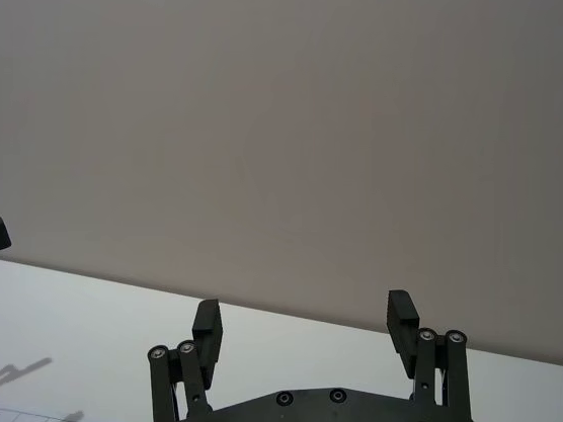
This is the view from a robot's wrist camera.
Question: Could you estimate how far the point at 357,234 is from the camera?
(A) 41 centimetres (B) 20 centimetres (C) 29 centimetres
Answer: (A)

Question: Depth reading at the point at 556,61?
(A) 58 centimetres (B) 31 centimetres
Answer: (B)

Question: How far does the camera sit from the point at 157,129?
(A) 24 centimetres (B) 43 centimetres
Answer: (B)

Question: The point at 420,161 is how far from the camera?
(A) 9 centimetres (B) 23 centimetres (C) 15 centimetres (D) 37 centimetres
Answer: (D)

Question: please estimate depth for the point at 495,148
(A) 12 centimetres (B) 20 centimetres (C) 35 centimetres
Answer: (C)

